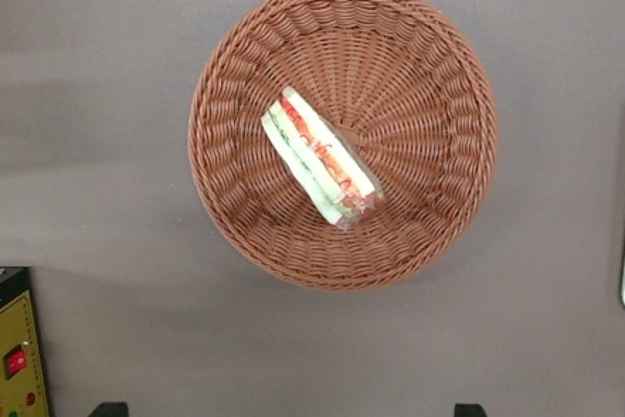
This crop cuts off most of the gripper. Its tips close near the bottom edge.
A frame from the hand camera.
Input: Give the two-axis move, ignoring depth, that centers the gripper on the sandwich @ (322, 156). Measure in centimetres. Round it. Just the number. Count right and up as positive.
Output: (+0, +7)
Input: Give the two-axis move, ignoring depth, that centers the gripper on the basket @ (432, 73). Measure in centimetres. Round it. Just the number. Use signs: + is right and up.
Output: (+11, +15)
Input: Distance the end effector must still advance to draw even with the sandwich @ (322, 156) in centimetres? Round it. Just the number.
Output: 34
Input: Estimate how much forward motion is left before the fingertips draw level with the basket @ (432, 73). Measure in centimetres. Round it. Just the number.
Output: 41
